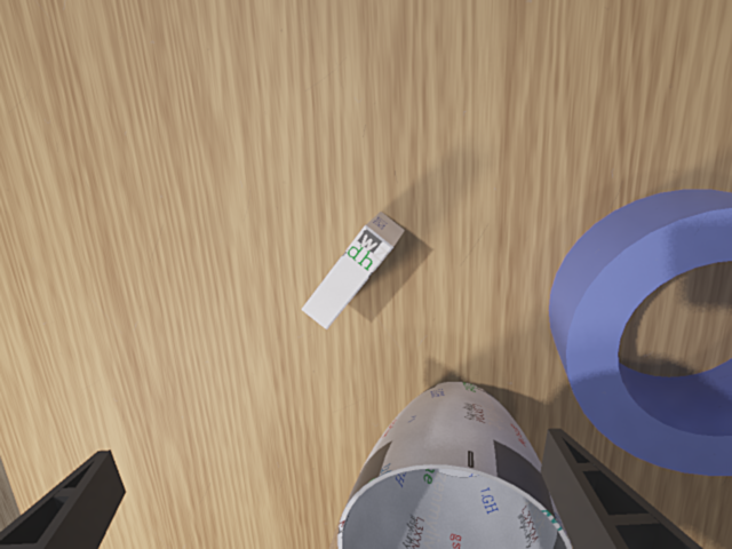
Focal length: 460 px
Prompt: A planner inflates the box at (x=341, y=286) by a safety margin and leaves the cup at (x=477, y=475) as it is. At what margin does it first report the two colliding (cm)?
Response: 6 centimetres

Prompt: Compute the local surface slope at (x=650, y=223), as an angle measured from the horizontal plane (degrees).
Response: 90°

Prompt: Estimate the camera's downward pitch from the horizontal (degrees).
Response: 68°

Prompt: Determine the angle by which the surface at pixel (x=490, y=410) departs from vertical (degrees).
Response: 14°

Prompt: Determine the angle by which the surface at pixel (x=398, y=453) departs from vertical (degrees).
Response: 3°

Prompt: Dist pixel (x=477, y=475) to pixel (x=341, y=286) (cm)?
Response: 14 centimetres

